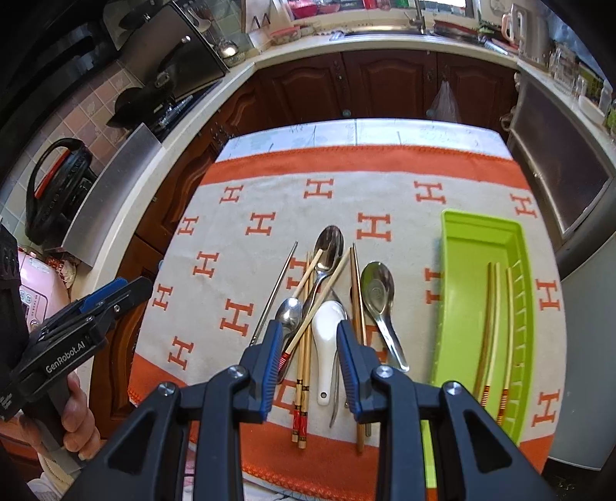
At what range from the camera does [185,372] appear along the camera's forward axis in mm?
285

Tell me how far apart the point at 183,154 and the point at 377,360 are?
62.1 cm

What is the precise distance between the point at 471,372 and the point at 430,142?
0.386m

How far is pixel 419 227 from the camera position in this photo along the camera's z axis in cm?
28.8

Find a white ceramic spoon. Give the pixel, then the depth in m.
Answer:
[327,339], 0.242 m

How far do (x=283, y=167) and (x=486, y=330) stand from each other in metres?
0.412

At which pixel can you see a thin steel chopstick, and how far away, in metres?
(274, 292), 0.303 metres

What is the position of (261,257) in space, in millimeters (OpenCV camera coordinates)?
(-68, -12, 335)

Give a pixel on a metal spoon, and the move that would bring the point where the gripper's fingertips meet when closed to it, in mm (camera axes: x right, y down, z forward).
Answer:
[379,292], offset (79, -6, 126)

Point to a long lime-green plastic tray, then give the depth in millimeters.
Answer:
[462,278], 241 millimeters

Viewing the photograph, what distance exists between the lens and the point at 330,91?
2.511 feet

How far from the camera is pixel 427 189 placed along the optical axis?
0.309 metres

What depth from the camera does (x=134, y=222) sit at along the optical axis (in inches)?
15.02

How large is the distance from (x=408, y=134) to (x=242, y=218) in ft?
1.159

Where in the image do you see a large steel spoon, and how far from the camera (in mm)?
(329, 246), 292 mm

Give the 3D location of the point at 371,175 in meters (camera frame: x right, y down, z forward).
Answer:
(0.101, -0.145, 0.349)

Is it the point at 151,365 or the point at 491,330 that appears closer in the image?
the point at 491,330

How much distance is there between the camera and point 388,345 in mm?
222

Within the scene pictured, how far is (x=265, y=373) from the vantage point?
81 millimetres

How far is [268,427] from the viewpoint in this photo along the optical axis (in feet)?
0.747

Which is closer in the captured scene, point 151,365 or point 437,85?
point 151,365

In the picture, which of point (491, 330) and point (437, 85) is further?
point (437, 85)
